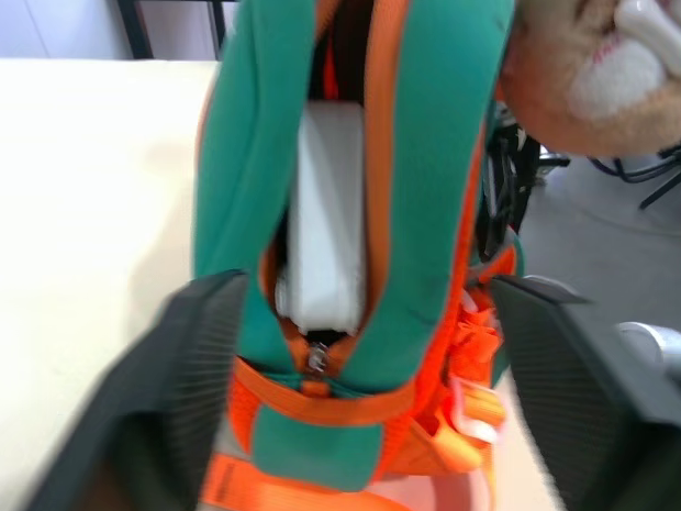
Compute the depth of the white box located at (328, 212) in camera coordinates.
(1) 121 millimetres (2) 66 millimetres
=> (1)
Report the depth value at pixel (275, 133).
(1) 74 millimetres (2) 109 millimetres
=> (2)
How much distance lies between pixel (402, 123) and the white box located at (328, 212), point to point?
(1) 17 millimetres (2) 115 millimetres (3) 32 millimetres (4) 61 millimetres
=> (3)
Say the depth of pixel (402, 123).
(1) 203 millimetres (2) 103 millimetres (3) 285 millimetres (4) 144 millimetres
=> (2)
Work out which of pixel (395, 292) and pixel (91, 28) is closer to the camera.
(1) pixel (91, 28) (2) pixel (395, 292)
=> (2)
